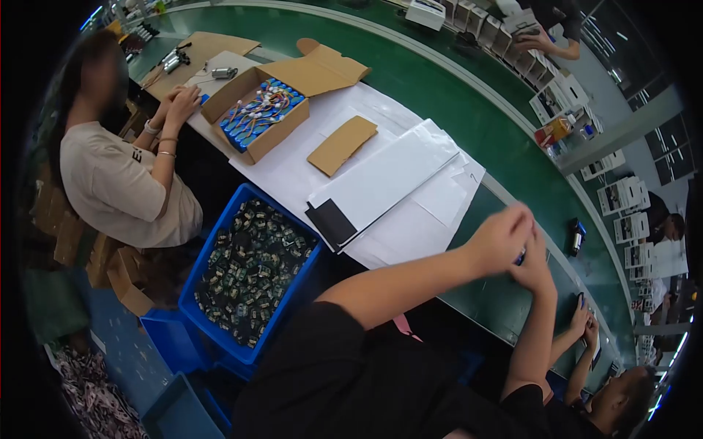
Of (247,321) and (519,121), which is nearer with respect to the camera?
(247,321)

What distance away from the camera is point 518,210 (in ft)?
0.845

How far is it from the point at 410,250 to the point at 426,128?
0.958 ft

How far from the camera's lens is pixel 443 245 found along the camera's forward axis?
45.1 centimetres

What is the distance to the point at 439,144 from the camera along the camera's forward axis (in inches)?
18.61

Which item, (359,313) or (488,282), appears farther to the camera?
(488,282)

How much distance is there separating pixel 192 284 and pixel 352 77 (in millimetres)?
697

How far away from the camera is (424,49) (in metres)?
0.561

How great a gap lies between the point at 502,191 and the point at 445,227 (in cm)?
21.1

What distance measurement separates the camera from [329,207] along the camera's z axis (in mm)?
410

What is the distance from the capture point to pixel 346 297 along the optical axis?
294mm

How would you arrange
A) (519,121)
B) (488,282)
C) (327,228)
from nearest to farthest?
(327,228)
(488,282)
(519,121)

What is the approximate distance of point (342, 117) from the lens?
47.5cm

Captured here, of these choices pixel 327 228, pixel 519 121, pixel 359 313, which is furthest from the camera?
pixel 519 121

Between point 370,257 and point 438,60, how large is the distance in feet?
2.223

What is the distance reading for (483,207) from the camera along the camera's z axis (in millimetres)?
479

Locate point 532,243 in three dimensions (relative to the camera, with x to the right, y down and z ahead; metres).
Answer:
(0.363, 0.029, 0.375)

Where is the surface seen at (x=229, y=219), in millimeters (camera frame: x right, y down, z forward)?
(-349, -26, 517)

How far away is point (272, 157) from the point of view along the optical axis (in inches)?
17.10

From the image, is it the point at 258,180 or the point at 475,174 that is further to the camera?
the point at 475,174

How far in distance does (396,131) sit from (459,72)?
1.315 ft

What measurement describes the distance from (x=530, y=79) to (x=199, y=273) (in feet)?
5.088

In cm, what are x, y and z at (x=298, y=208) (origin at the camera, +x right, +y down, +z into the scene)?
(-12.2, -4.1, 42.1)
